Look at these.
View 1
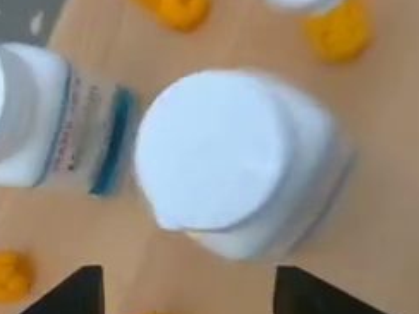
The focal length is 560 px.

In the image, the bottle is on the left.
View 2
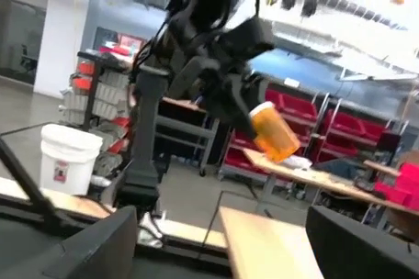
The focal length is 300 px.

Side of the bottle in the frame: right.
